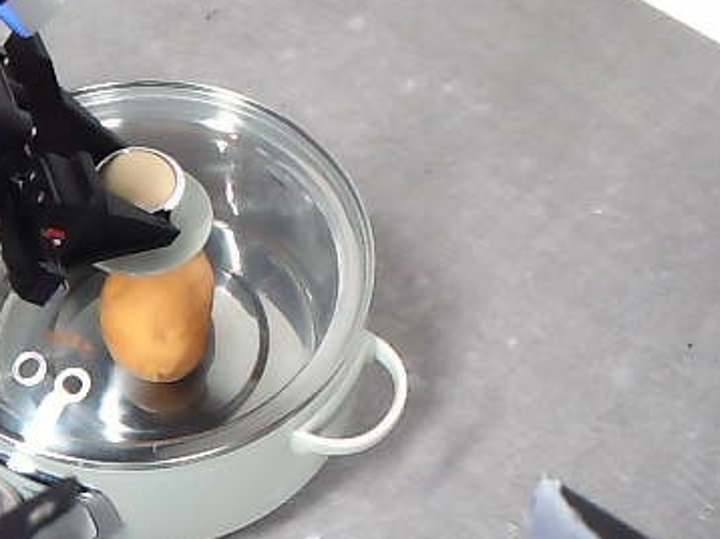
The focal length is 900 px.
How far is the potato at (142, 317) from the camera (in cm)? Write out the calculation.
Actual size ≈ 5.9 cm
Opposite edges: (101, 317), (210, 317)
Apparent size = 210 - 101 = 109 px
Distance from the camera = focal length * actual size / apparent size = 900 * 5.9 / 109 = 48.7 cm
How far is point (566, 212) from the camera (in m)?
0.679
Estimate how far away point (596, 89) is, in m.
0.745
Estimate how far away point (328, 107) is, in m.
0.717
